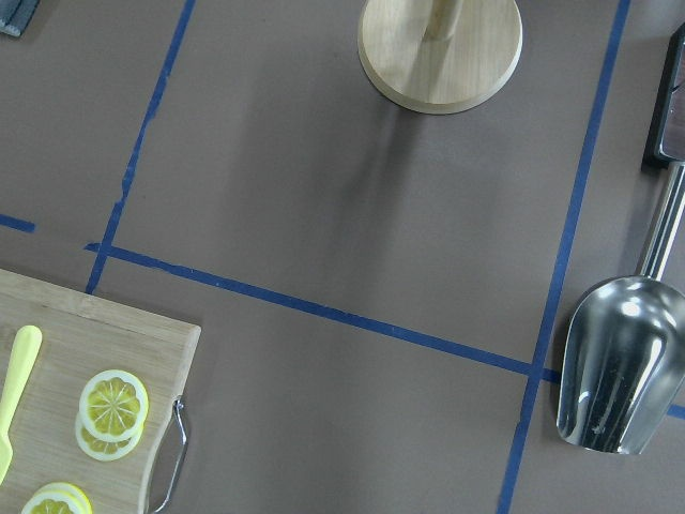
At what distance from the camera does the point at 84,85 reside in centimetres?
48.0

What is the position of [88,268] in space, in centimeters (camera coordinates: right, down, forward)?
(-23.5, 1.2, 45.6)

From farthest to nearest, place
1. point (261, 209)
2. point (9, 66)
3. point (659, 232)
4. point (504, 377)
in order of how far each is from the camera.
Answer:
point (9, 66) > point (261, 209) > point (504, 377) > point (659, 232)

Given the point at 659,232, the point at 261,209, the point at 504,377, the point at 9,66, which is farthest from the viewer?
the point at 9,66

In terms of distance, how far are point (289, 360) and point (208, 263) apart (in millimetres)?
114

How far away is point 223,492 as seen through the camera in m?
0.422

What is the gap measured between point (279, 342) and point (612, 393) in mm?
274

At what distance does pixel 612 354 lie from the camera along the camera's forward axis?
387mm

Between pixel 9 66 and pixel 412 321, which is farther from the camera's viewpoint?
pixel 9 66

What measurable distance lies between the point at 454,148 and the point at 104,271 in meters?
0.340

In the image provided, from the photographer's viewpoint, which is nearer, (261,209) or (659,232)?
(659,232)

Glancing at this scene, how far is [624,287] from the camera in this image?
382mm

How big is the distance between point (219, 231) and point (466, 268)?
22.4 centimetres

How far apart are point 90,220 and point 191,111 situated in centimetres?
13.8

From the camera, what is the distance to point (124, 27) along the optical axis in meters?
0.486

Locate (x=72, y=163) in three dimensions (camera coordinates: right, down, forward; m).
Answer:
(-0.258, -0.088, 0.470)

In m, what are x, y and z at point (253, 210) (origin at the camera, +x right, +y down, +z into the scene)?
(-0.083, -0.041, 0.454)

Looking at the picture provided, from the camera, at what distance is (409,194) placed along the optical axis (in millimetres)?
448

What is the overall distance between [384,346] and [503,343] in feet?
0.334

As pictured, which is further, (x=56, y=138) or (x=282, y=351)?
(x=56, y=138)

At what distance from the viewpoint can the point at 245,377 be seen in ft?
1.424

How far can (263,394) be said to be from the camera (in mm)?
431

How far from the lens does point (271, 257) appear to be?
447mm
